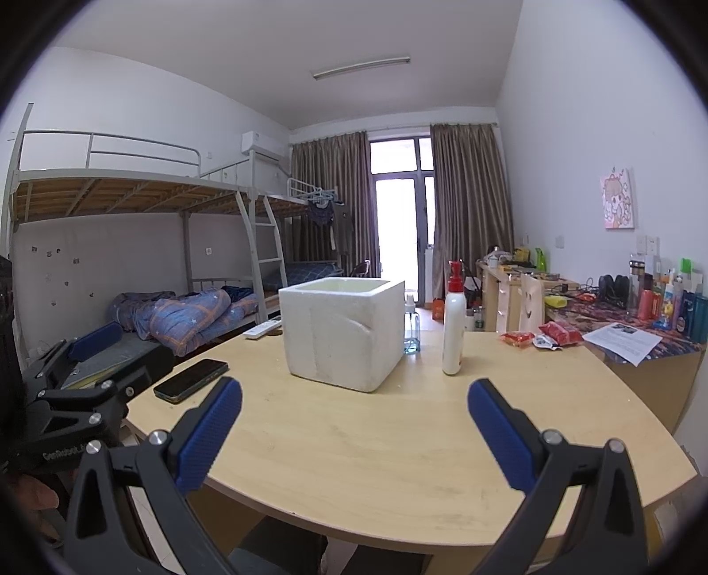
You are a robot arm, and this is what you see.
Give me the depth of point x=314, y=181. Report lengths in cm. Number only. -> 399.4
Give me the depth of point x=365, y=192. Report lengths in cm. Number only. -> 380.2
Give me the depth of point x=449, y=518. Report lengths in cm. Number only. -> 17.4
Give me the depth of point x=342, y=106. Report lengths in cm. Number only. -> 329.2
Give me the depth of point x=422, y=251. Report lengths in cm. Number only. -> 385.9
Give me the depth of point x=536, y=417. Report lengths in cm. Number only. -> 29.2
